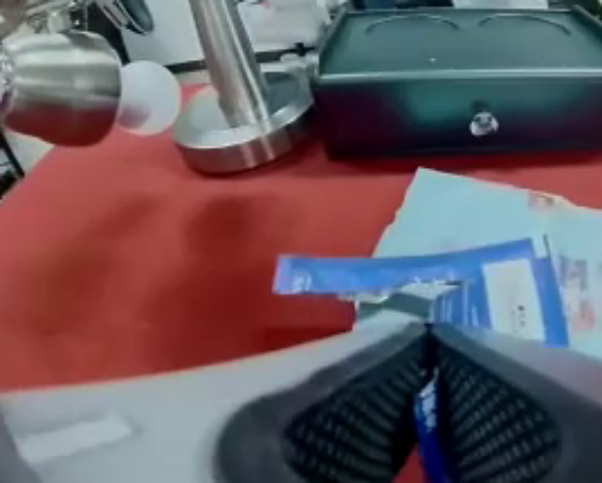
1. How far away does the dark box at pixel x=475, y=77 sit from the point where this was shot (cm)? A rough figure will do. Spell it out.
Seventeen centimetres.
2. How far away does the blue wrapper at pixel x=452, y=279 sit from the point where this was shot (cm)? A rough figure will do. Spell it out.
Twelve centimetres.
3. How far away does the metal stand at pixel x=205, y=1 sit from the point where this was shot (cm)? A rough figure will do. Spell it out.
Twenty-three centimetres.
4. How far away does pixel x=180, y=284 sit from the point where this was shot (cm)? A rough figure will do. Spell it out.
Twenty-three centimetres.
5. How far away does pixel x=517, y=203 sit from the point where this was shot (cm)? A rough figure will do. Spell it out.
Seventeen centimetres.
